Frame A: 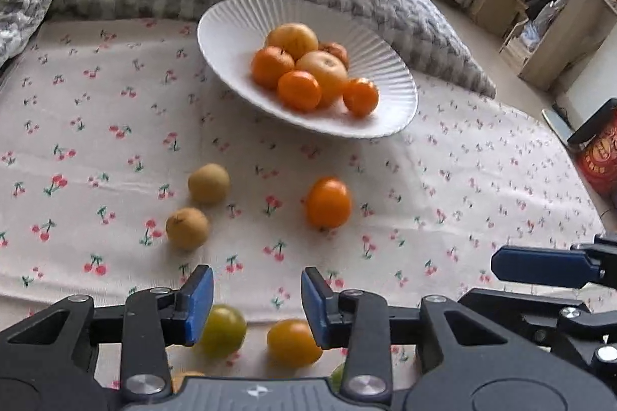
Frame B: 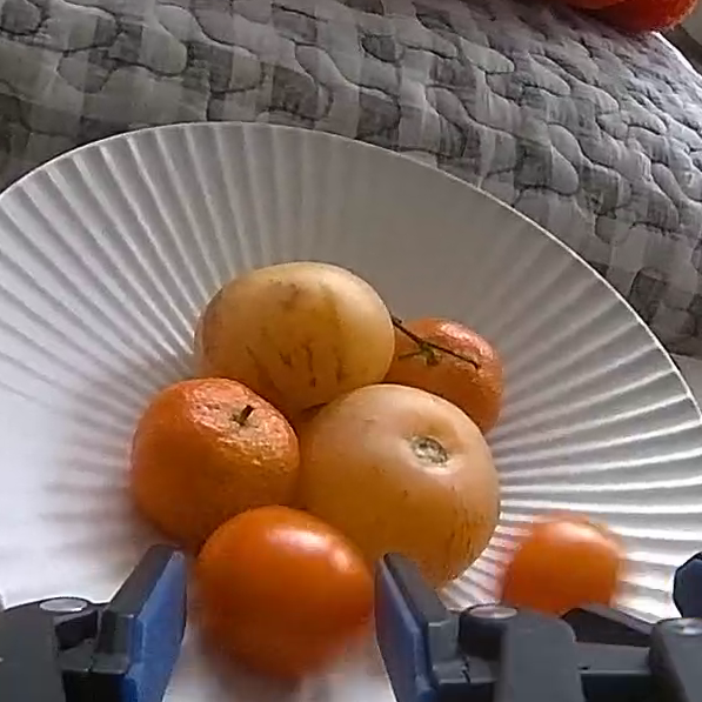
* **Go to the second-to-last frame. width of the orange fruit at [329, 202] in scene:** 3 centimeters
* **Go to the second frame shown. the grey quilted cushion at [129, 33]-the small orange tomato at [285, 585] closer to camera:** the small orange tomato
